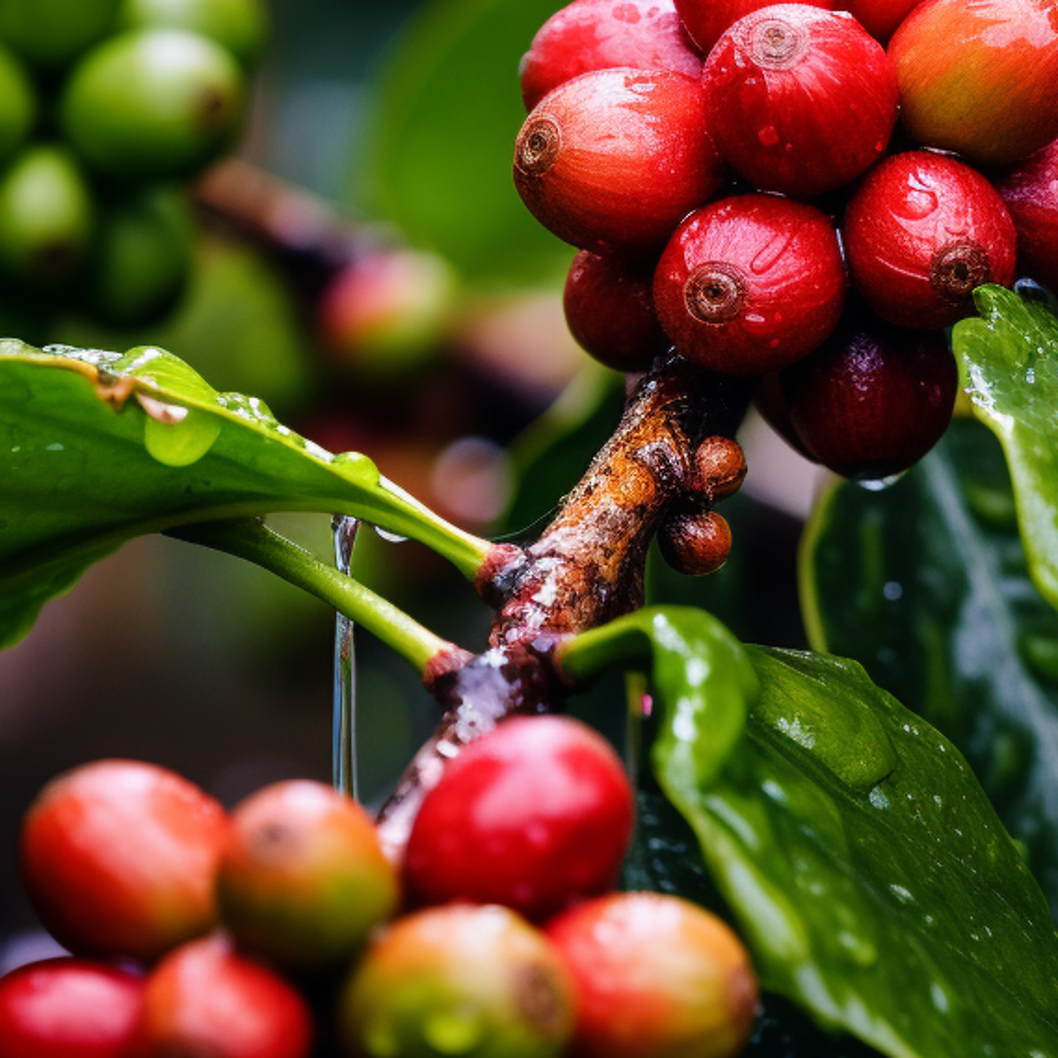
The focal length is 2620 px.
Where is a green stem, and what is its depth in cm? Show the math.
Location: (320, 584)
Endpoints: (175, 527), (443, 649)
Apparent size = √((443 - 175)² + (649 - 527)²) = 294 px
Real size ≈ 2.1 cm
Depth = focal length · real size / apparent size = 2620 · 2.1 / 294 = 18.7 cm
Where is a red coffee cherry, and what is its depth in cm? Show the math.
Location: (523, 820)
Endpoints: (404, 880), (625, 770)
Apparent size = √((625 - 404)² + (880 - 770)²) = 247 px
Real size ≈ 1.5 cm
Depth = focal length · real size / apparent size = 2620 · 1.5 / 247 = 15.9 cm
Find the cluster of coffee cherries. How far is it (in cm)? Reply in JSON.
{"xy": [822, 149], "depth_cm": 18.1}
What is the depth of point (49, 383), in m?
0.178
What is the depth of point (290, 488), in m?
0.187
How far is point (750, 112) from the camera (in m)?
0.179
